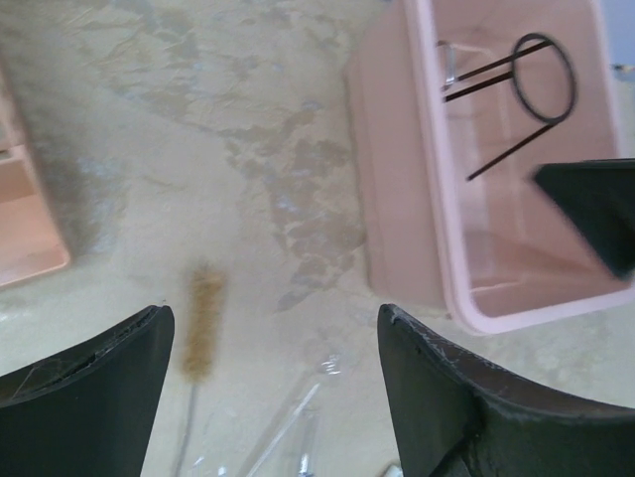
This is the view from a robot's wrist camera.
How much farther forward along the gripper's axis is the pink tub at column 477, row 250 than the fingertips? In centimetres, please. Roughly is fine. Measured along the approach axis, the fingertips are short of the pink tub at column 477, row 250 by 23 cm.
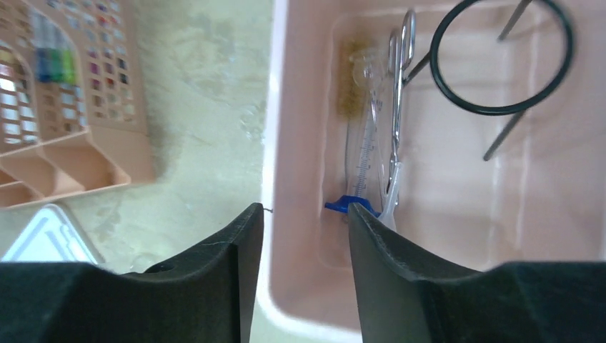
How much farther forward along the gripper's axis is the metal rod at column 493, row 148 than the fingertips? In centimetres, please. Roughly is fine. Measured along the approach axis, the fingertips are short of the metal rod at column 493, row 148 by 11 cm.
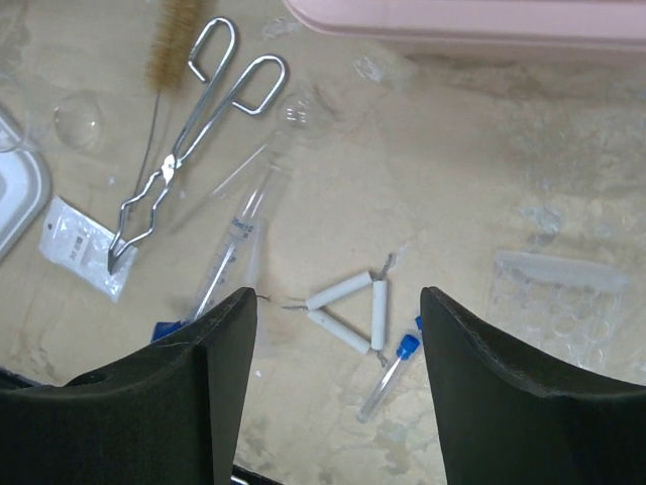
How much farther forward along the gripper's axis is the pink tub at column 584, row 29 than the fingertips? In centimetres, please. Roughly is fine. Measured along the approach axis, the fingertips are short of the pink tub at column 584, row 29 by 8 cm.
